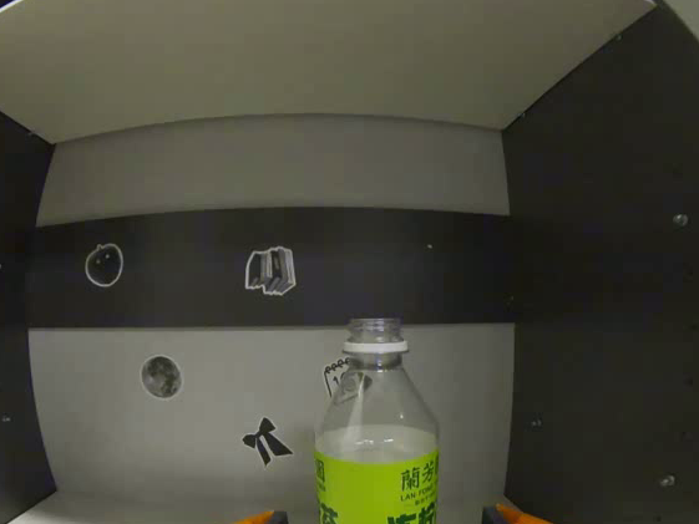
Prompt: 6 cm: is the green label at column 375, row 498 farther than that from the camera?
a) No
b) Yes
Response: b

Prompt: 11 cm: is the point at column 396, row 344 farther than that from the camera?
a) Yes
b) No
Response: a

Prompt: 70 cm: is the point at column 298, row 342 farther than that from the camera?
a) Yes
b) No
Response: b

